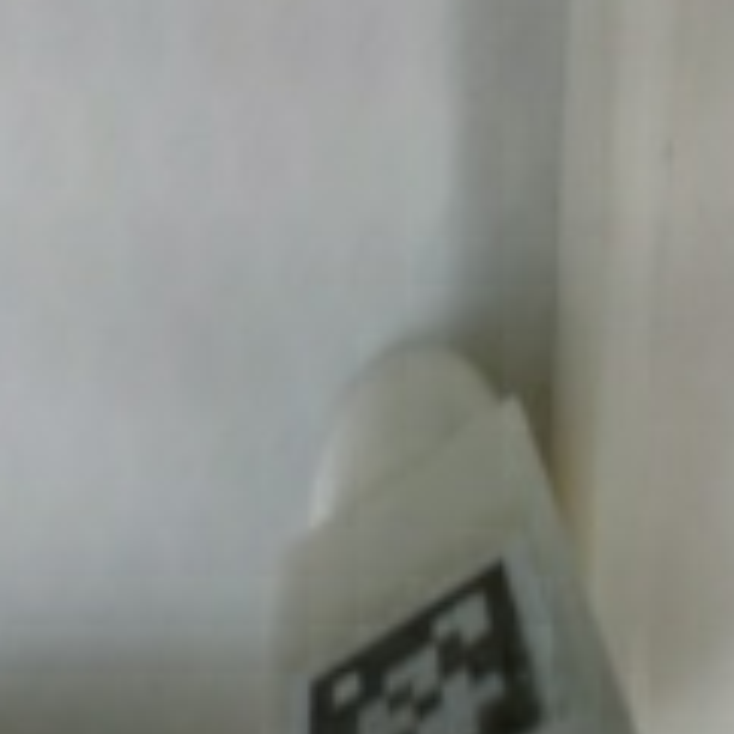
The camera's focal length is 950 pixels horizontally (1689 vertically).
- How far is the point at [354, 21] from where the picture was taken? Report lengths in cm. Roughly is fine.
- I'd estimate 13 centimetres.
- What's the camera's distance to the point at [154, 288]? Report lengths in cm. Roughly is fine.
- The camera is 13 centimetres from the point at [154, 288].
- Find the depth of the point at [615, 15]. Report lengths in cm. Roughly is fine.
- The depth is 11 centimetres.
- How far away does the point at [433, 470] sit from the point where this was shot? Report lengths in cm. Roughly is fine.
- 11 centimetres from the camera.
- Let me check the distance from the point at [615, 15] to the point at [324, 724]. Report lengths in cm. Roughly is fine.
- It's about 6 centimetres.
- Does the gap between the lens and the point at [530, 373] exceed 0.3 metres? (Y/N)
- N
